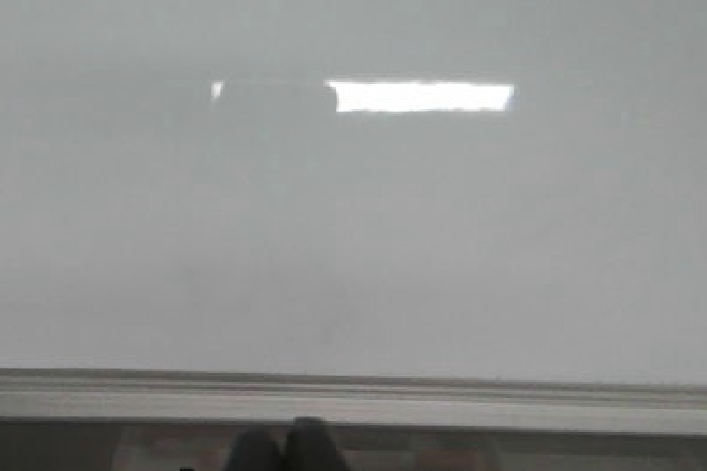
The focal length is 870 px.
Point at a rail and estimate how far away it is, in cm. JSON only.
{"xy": [279, 400], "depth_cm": 30.8}
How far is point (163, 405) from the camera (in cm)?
30.7
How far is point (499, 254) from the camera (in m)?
0.30
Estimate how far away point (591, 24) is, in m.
0.28
